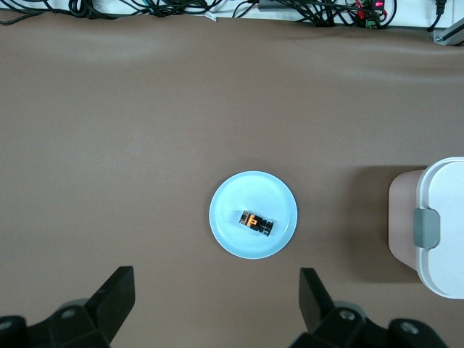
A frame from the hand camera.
The approach depth from the fingertips to the blue plate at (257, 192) is about 17 inches.
Relative to the jaws, the side-to-side position of the blue plate is 2 inches to the right.
